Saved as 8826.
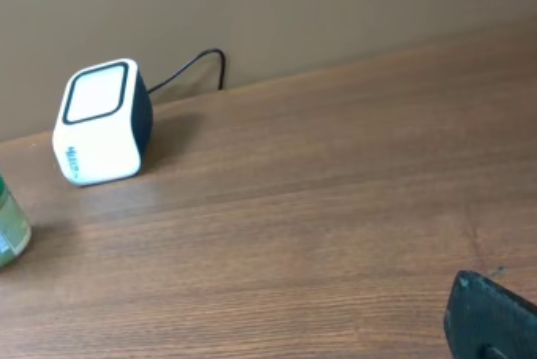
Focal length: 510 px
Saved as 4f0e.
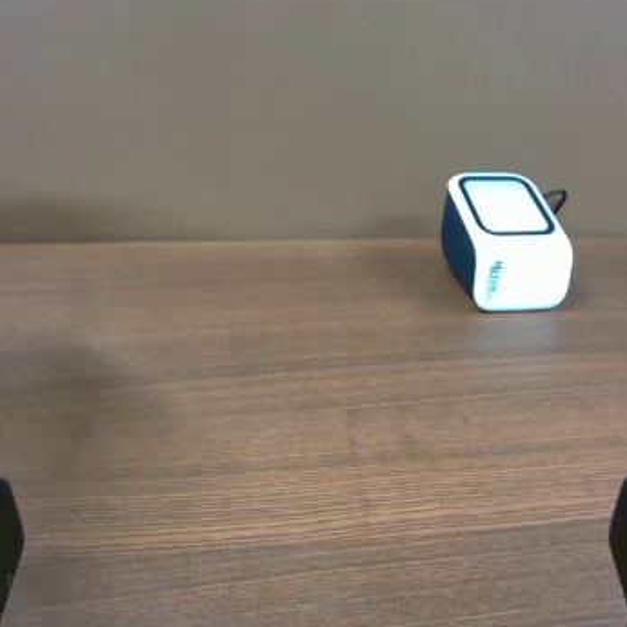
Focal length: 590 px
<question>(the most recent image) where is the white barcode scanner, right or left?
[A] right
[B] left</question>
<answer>[A] right</answer>
